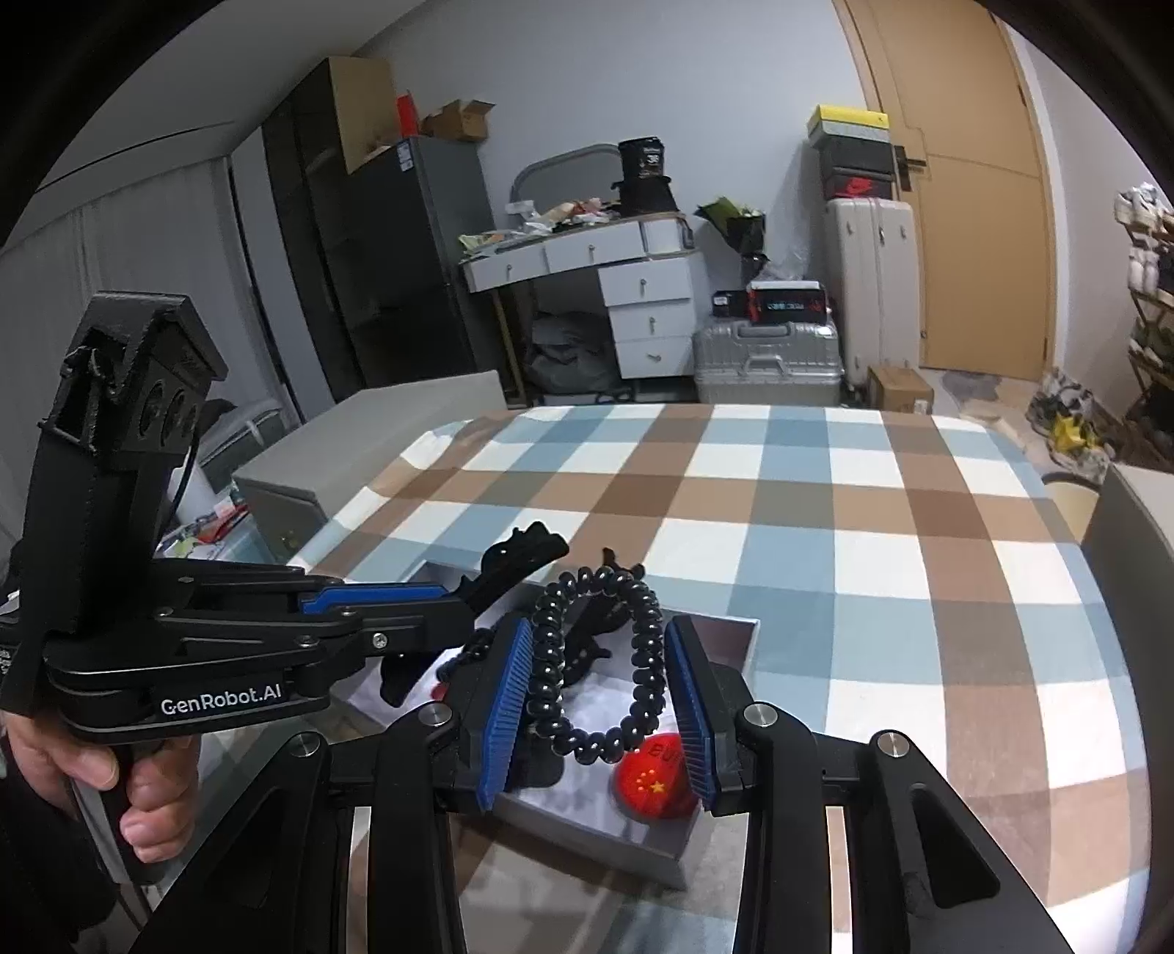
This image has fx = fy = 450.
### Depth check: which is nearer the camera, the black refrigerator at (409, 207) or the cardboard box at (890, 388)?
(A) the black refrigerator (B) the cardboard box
B

